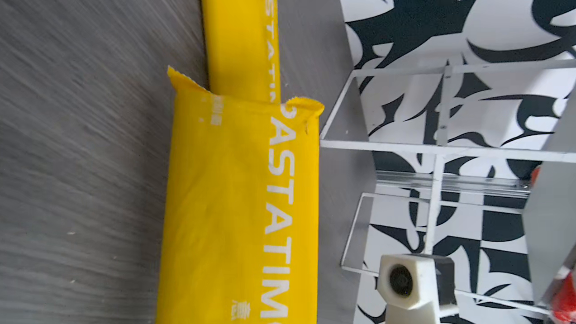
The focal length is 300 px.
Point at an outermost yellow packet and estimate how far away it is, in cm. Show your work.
Pixel: (237, 288)
Edge pixels: (163, 229), (317, 237)
Size in pixels = √((317 - 163)² + (237 - 229)²) = 154 px
Actual size ≈ 7.5 cm
Depth = focal length · actual size / size in pixels = 300 · 7.5 / 154 = 14.6 cm
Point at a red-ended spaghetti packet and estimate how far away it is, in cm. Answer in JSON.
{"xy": [566, 306], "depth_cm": 41.3}
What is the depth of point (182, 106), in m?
0.147
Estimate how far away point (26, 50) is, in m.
0.119
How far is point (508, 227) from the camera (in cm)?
81.9
